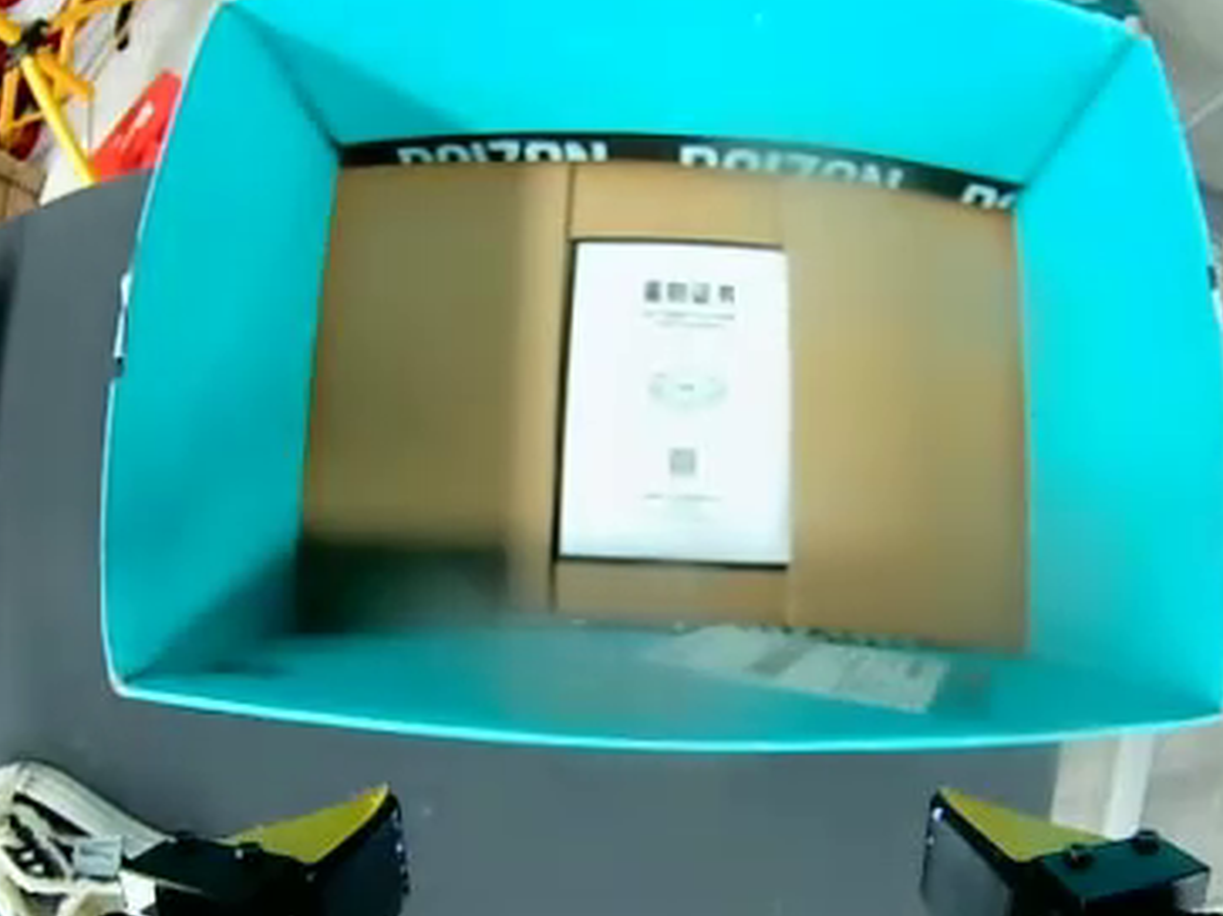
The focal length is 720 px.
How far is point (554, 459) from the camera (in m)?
0.345
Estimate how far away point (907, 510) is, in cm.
34.4
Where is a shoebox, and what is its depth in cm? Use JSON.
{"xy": [459, 466], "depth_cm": 34.4}
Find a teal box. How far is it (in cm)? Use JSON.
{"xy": [325, 69], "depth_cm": 24.8}
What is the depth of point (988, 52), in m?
0.229
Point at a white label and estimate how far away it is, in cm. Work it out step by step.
Pixel: (678, 412)
Edge pixels: (567, 404), (790, 404)
Size in the image = 790 - 567 = 223 px
True size ~ 11.0 cm
Distance from the camera = focal length * true size / size in the image = 720 * 11.0 / 223 = 35.5 cm
